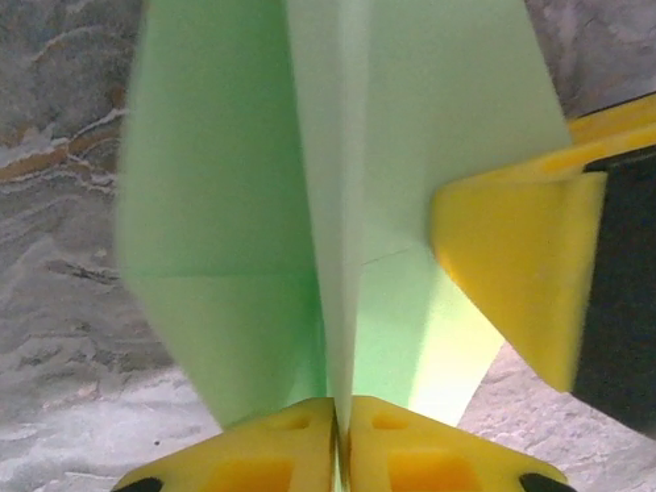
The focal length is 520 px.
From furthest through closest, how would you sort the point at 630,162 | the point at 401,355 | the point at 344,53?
the point at 401,355 → the point at 344,53 → the point at 630,162

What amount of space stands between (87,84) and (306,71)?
37 mm

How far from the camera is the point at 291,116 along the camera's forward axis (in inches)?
3.57

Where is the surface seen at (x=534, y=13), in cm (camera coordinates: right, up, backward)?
(4.7, 5.3, -11.5)

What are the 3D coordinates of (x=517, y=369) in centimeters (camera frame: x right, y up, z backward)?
(5.4, -3.5, -14.7)

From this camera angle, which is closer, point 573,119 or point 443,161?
point 443,161

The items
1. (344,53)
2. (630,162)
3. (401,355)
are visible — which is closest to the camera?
(630,162)

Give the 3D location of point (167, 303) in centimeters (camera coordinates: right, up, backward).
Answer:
(-3.0, -1.1, -9.9)

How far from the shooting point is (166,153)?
90mm

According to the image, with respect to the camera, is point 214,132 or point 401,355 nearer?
point 214,132

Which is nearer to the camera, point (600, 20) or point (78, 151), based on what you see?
point (78, 151)

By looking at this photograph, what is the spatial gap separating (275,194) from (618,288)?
2.24 inches

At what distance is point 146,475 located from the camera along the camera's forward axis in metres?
0.066

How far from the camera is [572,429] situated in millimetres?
165

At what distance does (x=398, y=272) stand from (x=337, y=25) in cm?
4.8

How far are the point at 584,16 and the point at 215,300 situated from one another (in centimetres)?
10.7

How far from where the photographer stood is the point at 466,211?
0.090 metres

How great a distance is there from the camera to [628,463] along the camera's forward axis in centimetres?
18.3

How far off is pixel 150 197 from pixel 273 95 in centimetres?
2.8

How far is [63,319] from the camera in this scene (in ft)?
0.316

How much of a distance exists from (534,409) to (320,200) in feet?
0.340

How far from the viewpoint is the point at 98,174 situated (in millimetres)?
91

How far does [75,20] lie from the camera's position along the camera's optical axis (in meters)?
0.083
